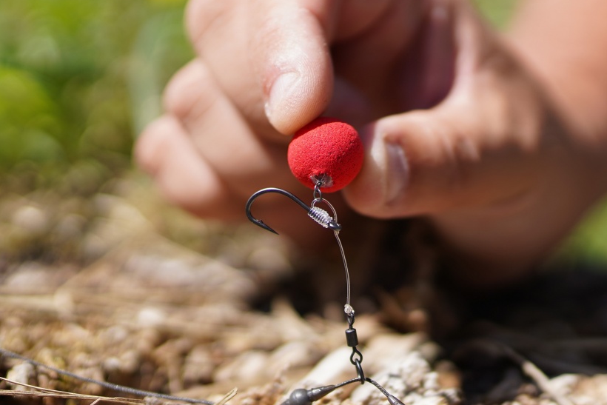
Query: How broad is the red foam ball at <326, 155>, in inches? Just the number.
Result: 0.6
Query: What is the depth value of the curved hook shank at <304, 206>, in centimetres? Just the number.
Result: 19.5
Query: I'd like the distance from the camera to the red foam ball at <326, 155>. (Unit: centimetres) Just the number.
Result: 18.4
